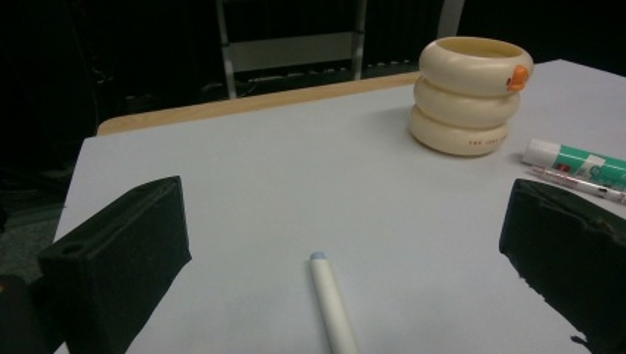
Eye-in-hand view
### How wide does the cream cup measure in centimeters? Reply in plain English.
9.7 centimeters

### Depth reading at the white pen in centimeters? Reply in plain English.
Its depth is about 19.1 centimeters.

